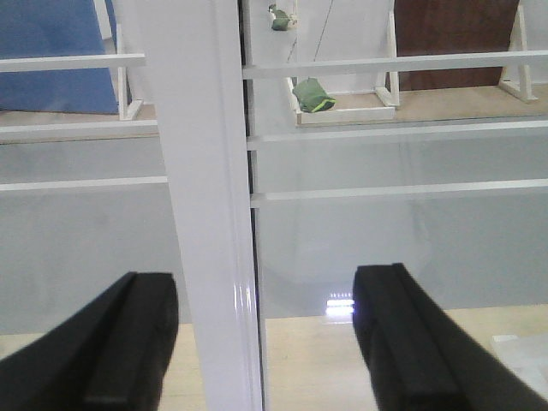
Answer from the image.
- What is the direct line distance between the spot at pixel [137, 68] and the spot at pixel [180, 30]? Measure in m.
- 0.07 metres
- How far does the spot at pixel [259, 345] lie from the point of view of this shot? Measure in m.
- 0.53 metres
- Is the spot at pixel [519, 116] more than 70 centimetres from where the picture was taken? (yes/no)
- no
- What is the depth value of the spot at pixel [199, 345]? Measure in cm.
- 53 centimetres
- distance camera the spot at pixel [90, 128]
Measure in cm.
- 43 centimetres
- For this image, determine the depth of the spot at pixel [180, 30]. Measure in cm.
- 34 centimetres
